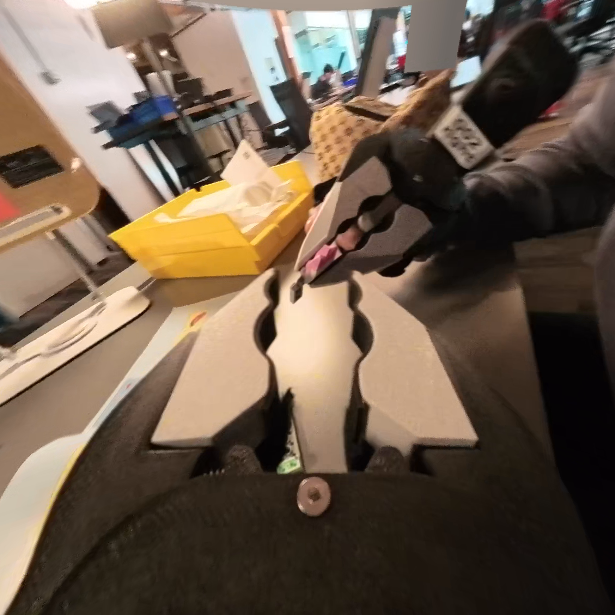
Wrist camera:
- the spot at (491, 247) observed depth: 29.6 cm.
- closer to viewer the spot at (53, 572) vs the spot at (504, 201): The spot at (53, 572).
- viewer distance to the spot at (128, 270): 66.4 cm.
- point-to-point distance the spot at (154, 445)–the spot at (491, 247): 34.1 cm.
- distance camera to the spot at (84, 156): 409.6 cm.
- range the spot at (41, 80) to the spot at (53, 572): 577.7 cm.
- farther from lens, the spot at (41, 80) or the spot at (154, 445): The spot at (41, 80).
- measured distance the spot at (128, 270) to the spot at (504, 201): 72.0 cm.
